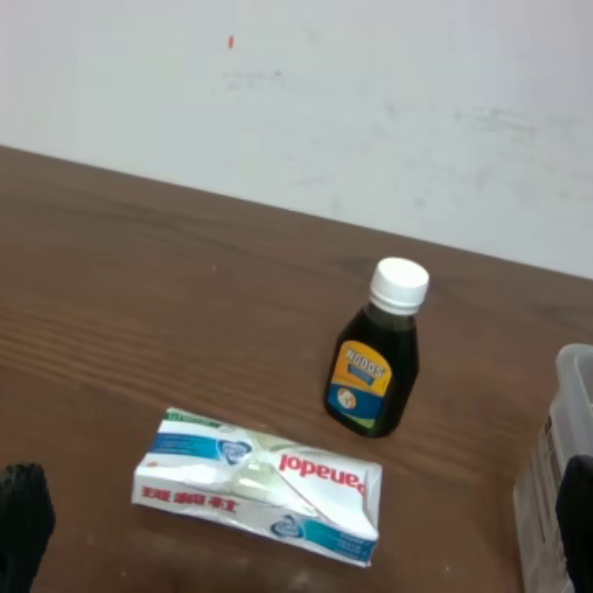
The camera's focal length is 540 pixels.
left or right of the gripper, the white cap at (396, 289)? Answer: The white cap at (396, 289)? right.
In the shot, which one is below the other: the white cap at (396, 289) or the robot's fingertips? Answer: In the shot, the robot's fingertips are below the white cap at (396, 289).
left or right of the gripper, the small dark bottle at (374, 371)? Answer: The small dark bottle at (374, 371)? right.
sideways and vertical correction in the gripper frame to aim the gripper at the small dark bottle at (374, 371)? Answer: Go 0.048 m right and 0.105 m down.
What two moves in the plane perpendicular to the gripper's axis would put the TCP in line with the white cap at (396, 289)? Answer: You'd move 0.056 m right and 0.051 m down.
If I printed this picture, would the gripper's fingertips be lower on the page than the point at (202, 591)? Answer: No.
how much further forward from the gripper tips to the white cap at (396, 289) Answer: Roughly 0.192 m ahead of the tips.
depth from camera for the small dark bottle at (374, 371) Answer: Roughly 0.315 m.
